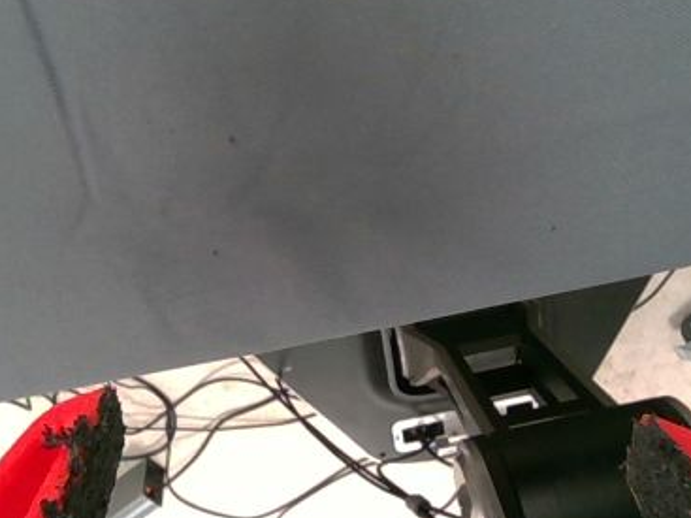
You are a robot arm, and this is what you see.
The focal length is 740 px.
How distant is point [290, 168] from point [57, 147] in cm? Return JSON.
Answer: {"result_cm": 7.0}
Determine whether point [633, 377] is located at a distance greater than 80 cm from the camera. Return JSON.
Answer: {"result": true}
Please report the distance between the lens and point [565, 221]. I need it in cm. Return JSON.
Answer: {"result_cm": 25.3}
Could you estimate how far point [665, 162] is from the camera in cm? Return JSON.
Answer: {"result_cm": 24.7}
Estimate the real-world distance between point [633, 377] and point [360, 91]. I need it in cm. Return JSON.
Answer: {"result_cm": 142.8}
